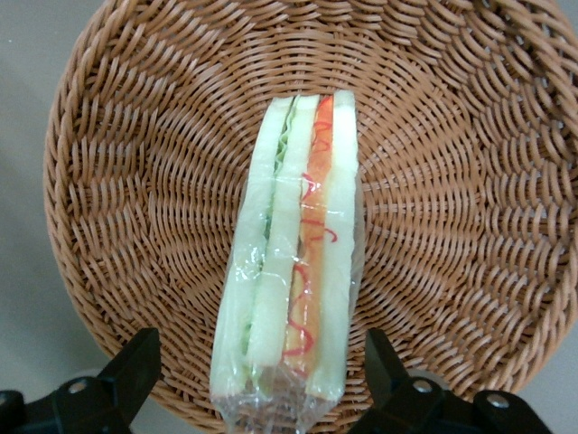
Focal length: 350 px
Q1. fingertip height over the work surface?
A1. About 8.7 cm

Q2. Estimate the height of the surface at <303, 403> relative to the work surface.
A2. About 12.8 cm

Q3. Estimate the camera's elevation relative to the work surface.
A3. About 23.2 cm

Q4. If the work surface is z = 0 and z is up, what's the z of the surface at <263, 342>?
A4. About 12.7 cm

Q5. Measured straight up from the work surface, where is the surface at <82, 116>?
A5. About 4.9 cm

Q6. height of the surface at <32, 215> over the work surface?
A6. About 0.0 cm

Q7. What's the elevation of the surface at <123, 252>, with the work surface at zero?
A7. About 3.0 cm

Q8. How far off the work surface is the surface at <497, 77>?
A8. About 3.6 cm

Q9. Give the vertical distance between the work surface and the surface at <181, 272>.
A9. About 1.5 cm

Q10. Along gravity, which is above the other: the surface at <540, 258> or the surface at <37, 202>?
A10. The surface at <540, 258>

